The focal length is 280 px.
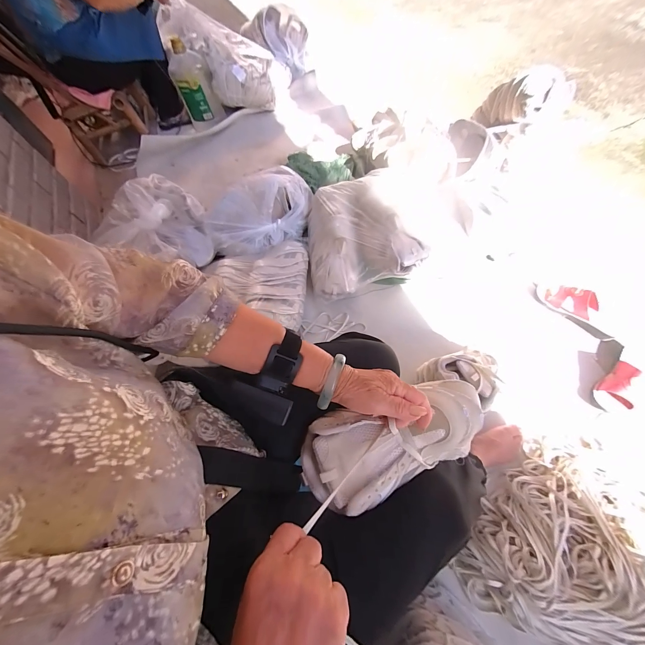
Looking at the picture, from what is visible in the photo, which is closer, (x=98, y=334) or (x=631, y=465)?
(x=98, y=334)

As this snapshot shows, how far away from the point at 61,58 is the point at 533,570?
2156 mm

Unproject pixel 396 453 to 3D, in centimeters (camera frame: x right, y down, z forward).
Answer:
(8.9, 15.9, 34.2)

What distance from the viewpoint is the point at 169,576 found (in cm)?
15.9

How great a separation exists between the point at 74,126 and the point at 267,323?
1.584 m

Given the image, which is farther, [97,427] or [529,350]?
[529,350]

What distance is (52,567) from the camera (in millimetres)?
129

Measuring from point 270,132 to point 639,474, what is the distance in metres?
1.808

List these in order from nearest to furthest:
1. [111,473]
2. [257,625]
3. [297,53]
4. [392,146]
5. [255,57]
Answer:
[111,473], [257,625], [392,146], [255,57], [297,53]

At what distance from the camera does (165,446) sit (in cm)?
19.5

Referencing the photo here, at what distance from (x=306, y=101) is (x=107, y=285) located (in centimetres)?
172.4

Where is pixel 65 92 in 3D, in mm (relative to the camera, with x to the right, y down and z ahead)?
(-1042, -930, 1147)

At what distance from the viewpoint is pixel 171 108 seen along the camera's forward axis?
1388 mm

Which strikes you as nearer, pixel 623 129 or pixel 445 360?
pixel 445 360

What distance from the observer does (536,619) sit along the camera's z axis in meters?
0.516

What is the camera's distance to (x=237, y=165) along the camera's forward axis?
4.184 ft

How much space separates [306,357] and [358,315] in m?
0.622

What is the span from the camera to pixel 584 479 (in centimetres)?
64.0

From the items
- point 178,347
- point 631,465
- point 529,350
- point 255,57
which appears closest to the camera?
point 178,347

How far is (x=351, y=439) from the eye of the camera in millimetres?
345

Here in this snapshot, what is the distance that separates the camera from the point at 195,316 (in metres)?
0.262

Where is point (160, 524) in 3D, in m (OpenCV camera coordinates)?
(-0.096, 0.119, 0.167)

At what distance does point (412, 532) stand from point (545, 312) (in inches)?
32.27
